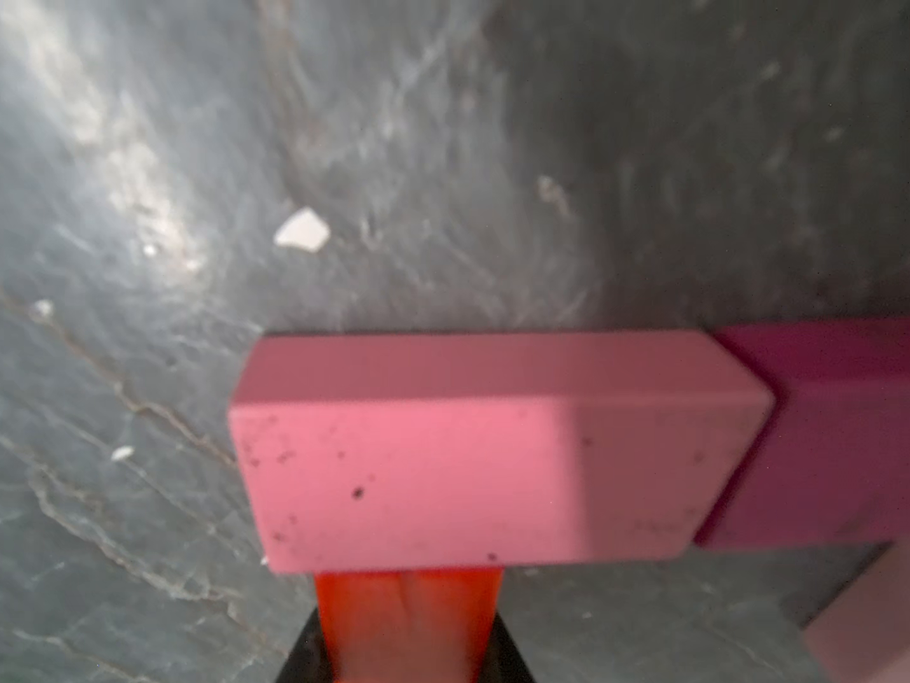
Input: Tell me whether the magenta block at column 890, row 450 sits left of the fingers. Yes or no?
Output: No
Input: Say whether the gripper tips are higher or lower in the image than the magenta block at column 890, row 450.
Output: Lower
